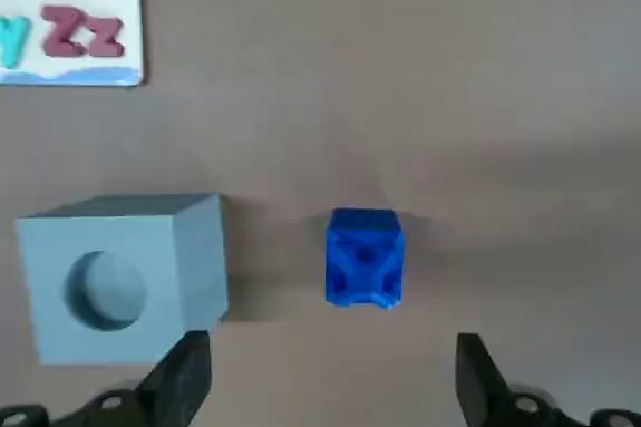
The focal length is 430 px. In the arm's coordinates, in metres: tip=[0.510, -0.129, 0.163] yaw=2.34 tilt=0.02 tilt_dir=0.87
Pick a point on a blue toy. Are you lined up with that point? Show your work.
Blue toy: at (363, 256)
Where the gripper would land: (346, 267)
Error right in the picture ≈ 0.010 m
Error up in the picture ≈ 0.006 m
Picture right, in the arm's axes = (cos(yaw), sin(yaw)) = (cos(2.34), sin(2.34)) = (-0.696, 0.718)
Picture up, in the arm's axes = (-sin(yaw), cos(yaw)) = (-0.718, -0.696)
Move = error right × picture right + error up × picture up = 0.010 × (-0.696, 0.718) + 0.006 × (-0.718, -0.696) = (-0.011, 0.003) m
New position = tip + move = (0.510, -0.129) + (-0.011, 0.003) = (0.499, -0.126) m
Length of the move = √((-0.011)² + 0.003²) = 0.011 m
Lined up (within 0.02 m)? 0.011 < 0.02, so yes
